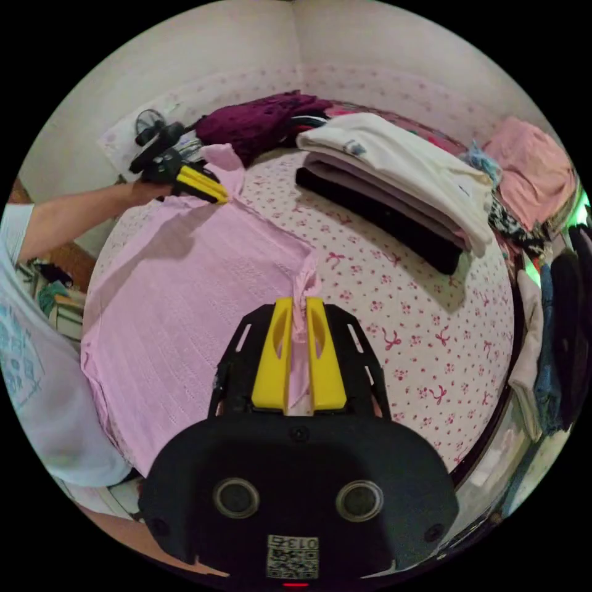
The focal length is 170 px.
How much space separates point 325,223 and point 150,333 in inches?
15.01

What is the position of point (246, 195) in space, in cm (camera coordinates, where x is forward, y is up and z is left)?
(35.5, 24.6, 11.8)

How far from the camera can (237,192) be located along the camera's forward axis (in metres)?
0.359

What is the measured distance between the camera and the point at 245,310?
249 mm

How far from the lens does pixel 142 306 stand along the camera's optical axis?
26.6 cm

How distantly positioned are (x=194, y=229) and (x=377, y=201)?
379mm

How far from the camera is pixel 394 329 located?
0.221 metres

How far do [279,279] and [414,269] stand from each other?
227mm

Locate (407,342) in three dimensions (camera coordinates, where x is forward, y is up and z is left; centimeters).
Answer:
(21.2, -6.0, -15.7)

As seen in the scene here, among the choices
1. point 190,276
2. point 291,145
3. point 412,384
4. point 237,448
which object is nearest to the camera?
point 237,448

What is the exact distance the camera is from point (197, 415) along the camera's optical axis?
0.194 m

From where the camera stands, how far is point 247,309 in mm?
249

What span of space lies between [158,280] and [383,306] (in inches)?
16.27

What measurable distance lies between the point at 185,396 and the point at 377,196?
17.29 inches

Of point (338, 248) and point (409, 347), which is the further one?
point (338, 248)

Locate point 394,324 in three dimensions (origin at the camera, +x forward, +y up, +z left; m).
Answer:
(0.223, -0.034, -0.141)

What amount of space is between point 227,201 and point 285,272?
24.4cm

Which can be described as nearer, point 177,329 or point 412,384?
point 412,384

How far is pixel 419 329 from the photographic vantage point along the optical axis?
0.709ft

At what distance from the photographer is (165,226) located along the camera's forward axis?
35.8 cm

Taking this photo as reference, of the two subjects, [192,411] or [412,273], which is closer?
[192,411]

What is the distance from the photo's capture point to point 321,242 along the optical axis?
283 mm

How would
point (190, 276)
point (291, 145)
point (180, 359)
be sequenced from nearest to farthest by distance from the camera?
point (180, 359), point (190, 276), point (291, 145)
